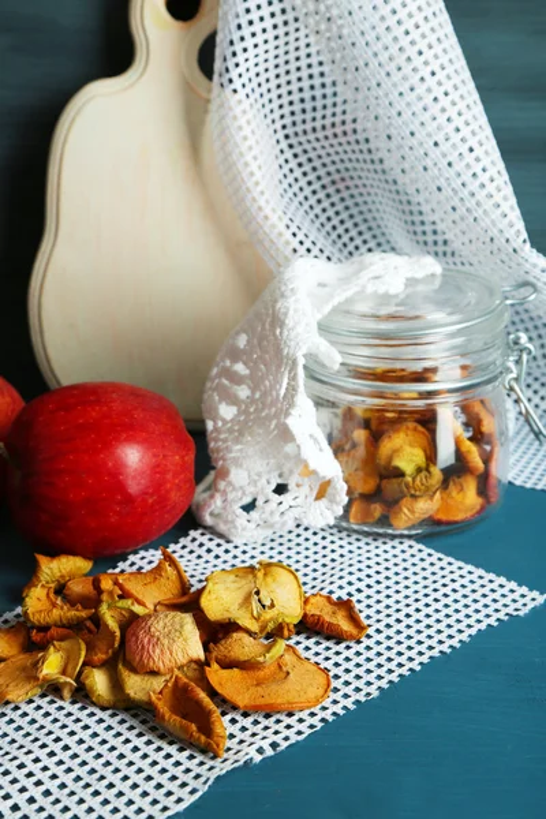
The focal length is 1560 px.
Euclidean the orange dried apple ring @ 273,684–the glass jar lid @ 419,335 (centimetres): 17.8
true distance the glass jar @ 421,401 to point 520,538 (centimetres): 8.0
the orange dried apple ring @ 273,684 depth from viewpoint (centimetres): 60.7
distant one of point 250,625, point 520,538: point 520,538
